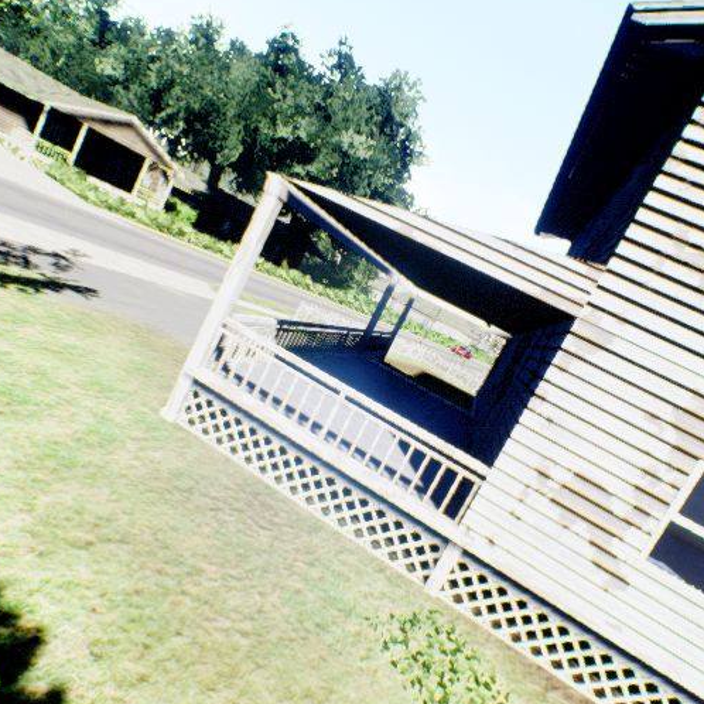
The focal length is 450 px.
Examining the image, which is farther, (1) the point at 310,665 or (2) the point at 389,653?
(2) the point at 389,653

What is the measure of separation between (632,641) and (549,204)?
34.0ft

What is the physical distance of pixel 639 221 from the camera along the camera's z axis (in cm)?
573

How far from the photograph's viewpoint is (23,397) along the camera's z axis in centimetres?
643

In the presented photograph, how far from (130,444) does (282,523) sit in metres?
2.43

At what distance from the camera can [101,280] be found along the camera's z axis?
13820mm

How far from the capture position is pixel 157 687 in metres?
3.67

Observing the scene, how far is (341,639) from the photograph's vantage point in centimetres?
501

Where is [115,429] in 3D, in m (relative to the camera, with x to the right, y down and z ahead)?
(-3.46, 1.12, 6.77)

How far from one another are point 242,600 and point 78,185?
33165 millimetres

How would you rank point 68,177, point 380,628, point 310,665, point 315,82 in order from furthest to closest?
point 315,82 > point 68,177 > point 380,628 > point 310,665

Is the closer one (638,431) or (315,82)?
(638,431)

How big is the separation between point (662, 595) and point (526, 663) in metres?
1.99

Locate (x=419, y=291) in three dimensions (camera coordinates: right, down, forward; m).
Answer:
(3.25, -2.92, 21.61)

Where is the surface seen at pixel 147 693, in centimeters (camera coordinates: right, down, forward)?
(-157, 262, 360)

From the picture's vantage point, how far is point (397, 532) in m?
6.80

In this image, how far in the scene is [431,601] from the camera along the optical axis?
645cm

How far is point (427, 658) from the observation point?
5.21 m

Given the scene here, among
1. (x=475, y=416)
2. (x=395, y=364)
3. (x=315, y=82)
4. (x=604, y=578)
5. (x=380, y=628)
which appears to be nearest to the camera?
(x=380, y=628)

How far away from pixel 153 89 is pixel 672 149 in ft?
224

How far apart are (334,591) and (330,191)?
5580mm

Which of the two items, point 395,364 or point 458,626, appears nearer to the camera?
point 458,626

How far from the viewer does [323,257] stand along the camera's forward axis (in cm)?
6181
